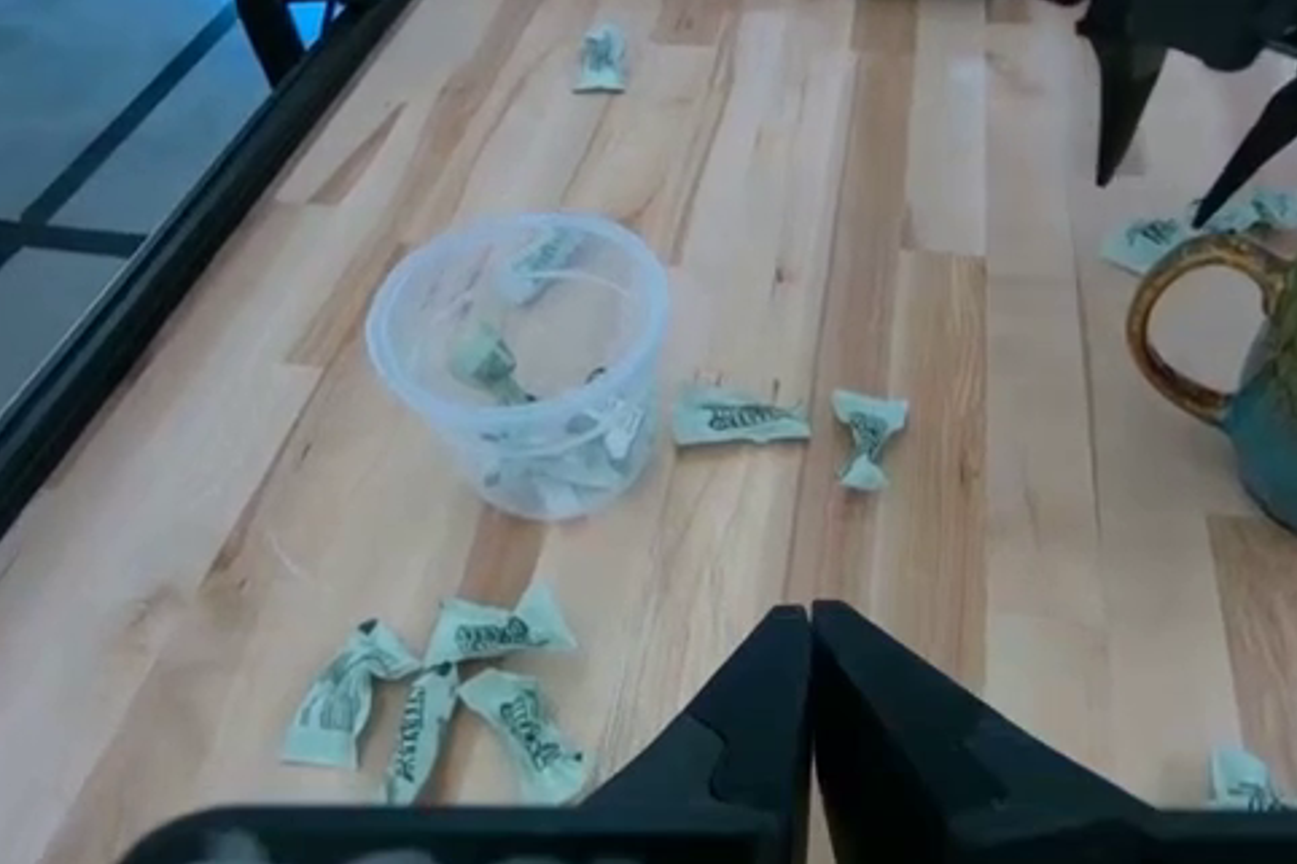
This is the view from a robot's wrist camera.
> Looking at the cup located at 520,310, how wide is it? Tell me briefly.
9.9cm or so.
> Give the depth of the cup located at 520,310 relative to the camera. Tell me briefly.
Maybe 36.2cm.
